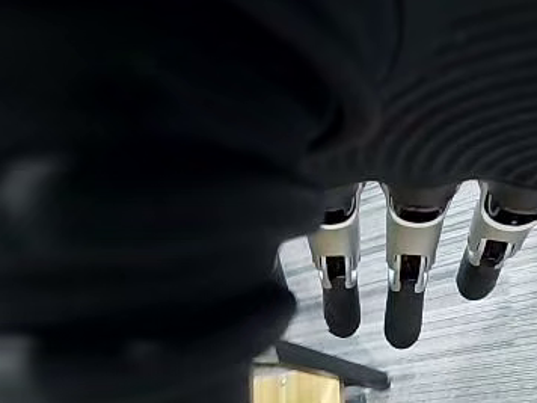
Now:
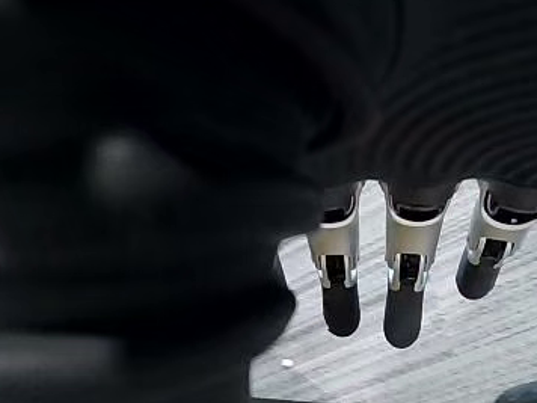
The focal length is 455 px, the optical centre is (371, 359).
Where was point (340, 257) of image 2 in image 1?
on the gripper
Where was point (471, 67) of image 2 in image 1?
on the gripper
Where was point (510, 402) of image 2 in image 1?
out of view
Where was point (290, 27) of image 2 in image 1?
on the gripper
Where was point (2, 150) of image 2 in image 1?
on the gripper
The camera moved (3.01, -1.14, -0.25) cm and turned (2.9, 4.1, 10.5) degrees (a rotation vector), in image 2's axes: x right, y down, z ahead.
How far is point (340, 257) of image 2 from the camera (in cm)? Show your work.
Same point in image 1: it moves with the camera, so can't triangulate
Depth by eye ~ 13.6 cm
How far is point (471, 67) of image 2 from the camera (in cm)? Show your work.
Same point in image 1: it moves with the camera, so can't triangulate
Depth by eye ~ 5.6 cm
